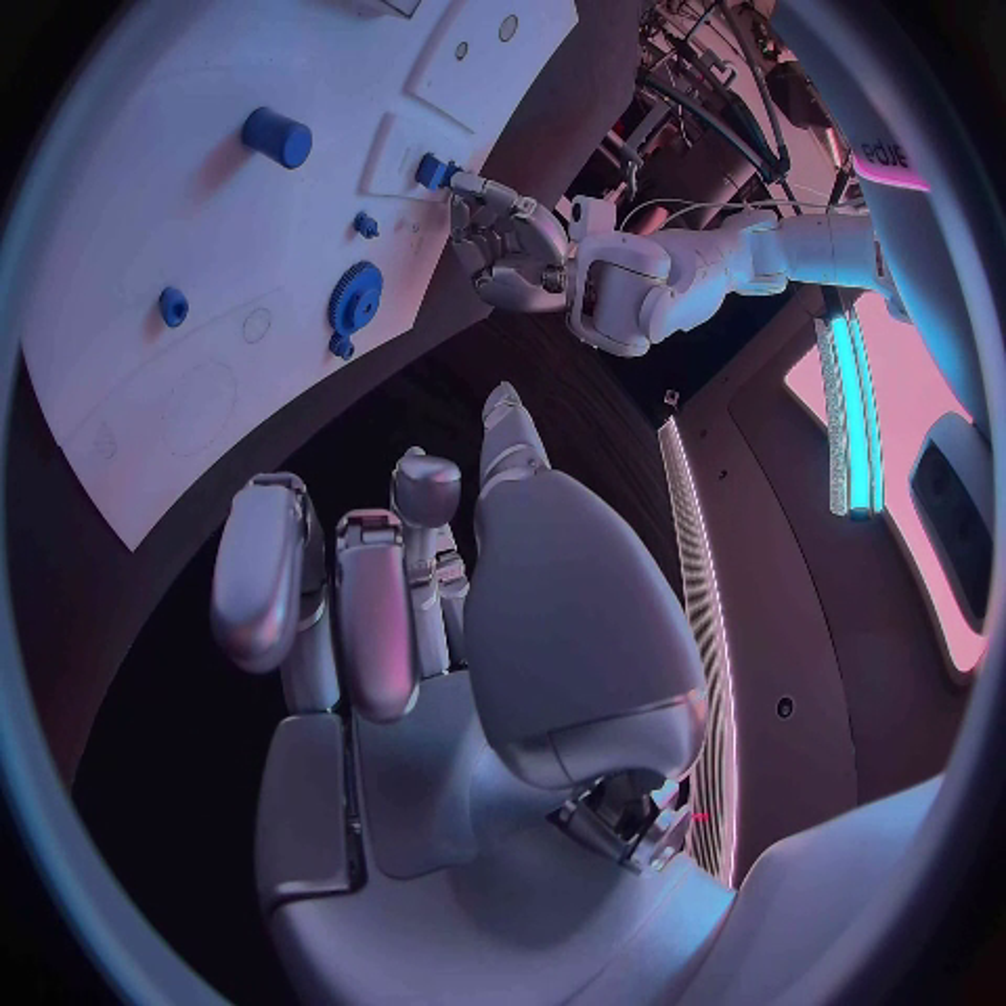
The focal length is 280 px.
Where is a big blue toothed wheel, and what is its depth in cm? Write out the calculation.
Position in the image: (355, 302)
Opposite edges: (331, 348), (373, 265)
Size in pixels = √((373 − 331)² + (348 − 265)²) = 93 px
Actual size ≈ 7.4 cm
Depth = focal length × actual size ÷ size in pixels = 280 × 7.4 ÷ 93 = 22.3 cm
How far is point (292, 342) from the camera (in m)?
0.185
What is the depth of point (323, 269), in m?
0.166
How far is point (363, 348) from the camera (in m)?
0.298
